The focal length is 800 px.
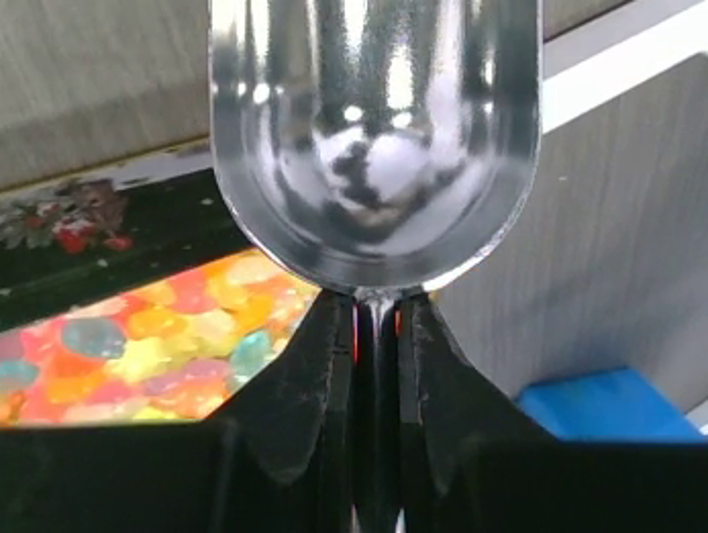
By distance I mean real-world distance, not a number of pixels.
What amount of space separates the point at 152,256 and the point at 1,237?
0.043 metres

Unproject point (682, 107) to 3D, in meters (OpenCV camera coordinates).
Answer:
(0.172, -0.083, 0.405)

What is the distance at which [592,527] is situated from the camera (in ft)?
0.107

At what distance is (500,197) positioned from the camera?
0.137 meters

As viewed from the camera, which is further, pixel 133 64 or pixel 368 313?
pixel 133 64

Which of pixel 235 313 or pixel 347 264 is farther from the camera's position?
pixel 235 313

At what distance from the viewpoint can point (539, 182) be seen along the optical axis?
38.2 centimetres

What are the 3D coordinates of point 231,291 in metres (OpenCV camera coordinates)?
(-0.044, 0.009, 0.297)

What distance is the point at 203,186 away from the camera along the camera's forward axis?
0.808ft

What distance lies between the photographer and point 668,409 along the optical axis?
22.03 inches

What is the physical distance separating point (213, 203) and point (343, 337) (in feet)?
0.445

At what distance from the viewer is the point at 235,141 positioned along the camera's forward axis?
0.445ft

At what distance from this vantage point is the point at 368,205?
0.137 m

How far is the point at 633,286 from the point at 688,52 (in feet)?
0.687

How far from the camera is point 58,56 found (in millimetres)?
222

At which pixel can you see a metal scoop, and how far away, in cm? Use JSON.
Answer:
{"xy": [372, 3], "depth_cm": 12.9}

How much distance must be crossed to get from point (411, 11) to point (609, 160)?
0.296 m

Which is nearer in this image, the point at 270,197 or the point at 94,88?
the point at 270,197
